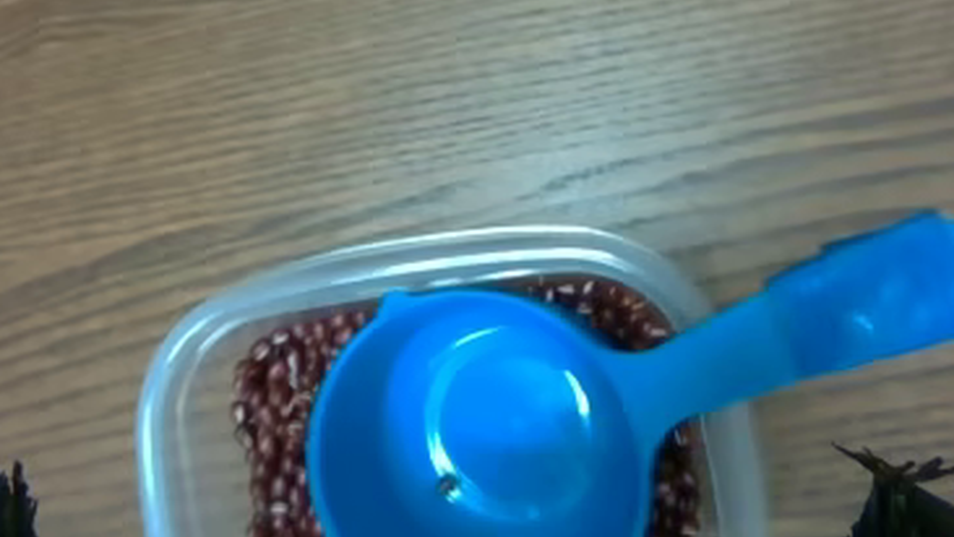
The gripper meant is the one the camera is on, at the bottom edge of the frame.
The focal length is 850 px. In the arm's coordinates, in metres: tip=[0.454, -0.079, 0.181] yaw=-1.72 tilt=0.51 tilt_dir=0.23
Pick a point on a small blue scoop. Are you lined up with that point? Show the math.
Small blue scoop: pixel (493, 423)
Where the gripper would land: (549, 364)
Offset right in the image ≈ -0.016 m
Offset up in the image ≈ -0.018 m
Image right, in the arm's axes = (cos(yaw), sin(yaw)) = (cos(-1.72), sin(-1.72)) = (-0.149, -0.989)
Image up, in the arm's axes = (-sin(yaw), cos(yaw)) = (0.989, -0.149)
Move = offset right × image right + offset up × image up = -0.016 × (-0.149, -0.989) + (-0.018) × (0.989, -0.149) = (-0.015, 0.019) m
New position = tip + move = (0.454, -0.079) + (-0.015, 0.019) = (0.439, -0.060) m
Length of the move = √((-0.015)² + 0.019²) = 0.024 m
Lined up (within 0.02 m)? 0.024 ≥ 0.02, so no
